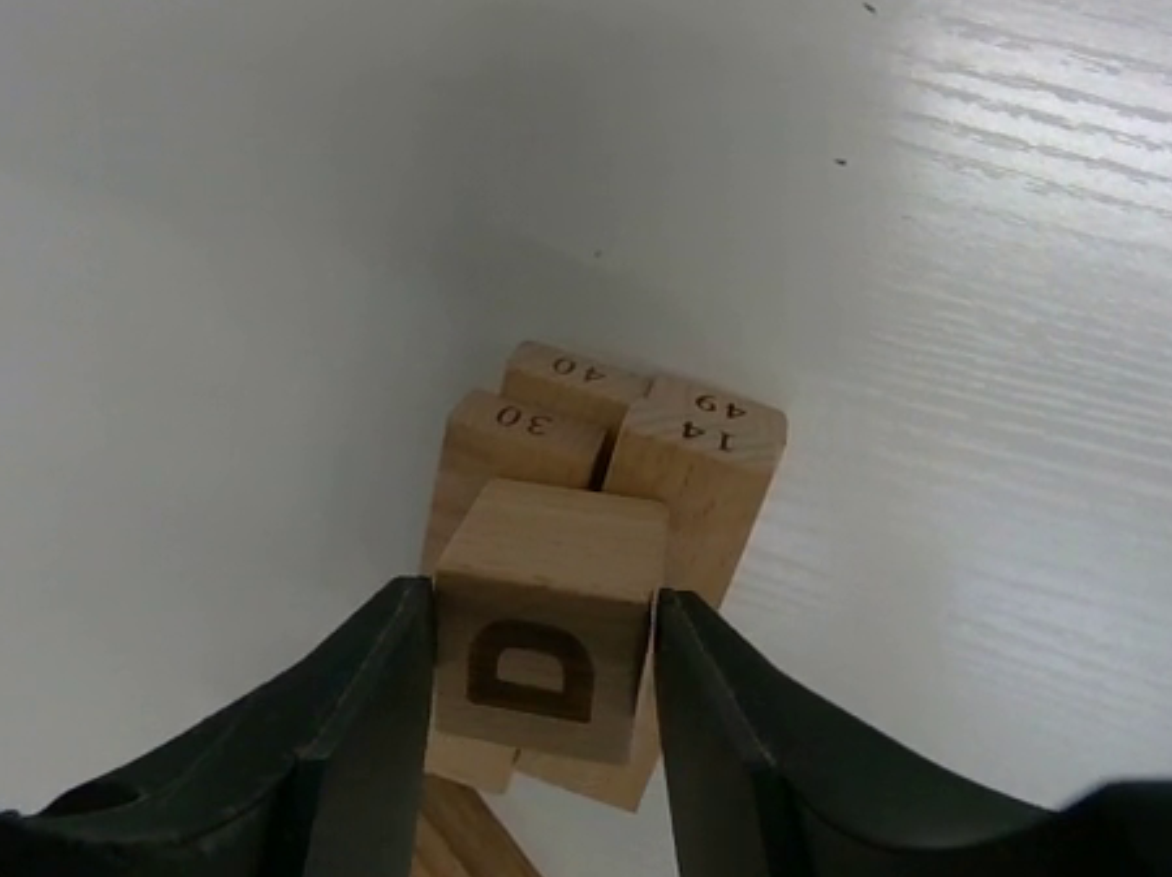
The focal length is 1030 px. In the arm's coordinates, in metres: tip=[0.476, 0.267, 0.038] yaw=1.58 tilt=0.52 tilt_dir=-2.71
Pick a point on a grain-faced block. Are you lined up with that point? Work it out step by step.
Grain-faced block: pixel (550, 573)
Where the gripper would land: (536, 606)
Gap right in the image ≈ 0.003 m
Gap up in the image ≈ 0.010 m
Image right, in the arm's axes = (cos(yaw), sin(yaw)) = (cos(1.58), sin(1.58)) = (-0.009, 1.000)
Image up, in the arm's axes = (-sin(yaw), cos(yaw)) = (-1.000, -0.009)
Move = gap right · image right + gap up · image up = 0.003 · (-0.009, 1.000) + 0.010 · (-1.000, -0.009) = (-0.010, 0.003) m
New position = tip + move = (0.476, 0.267) + (-0.010, 0.003) = (0.466, 0.270) m
Distance to move = √((-0.010)² + 0.003²) = 0.010 m
Lined up (within 0.02 m)? 0.010 < 0.02, so yes
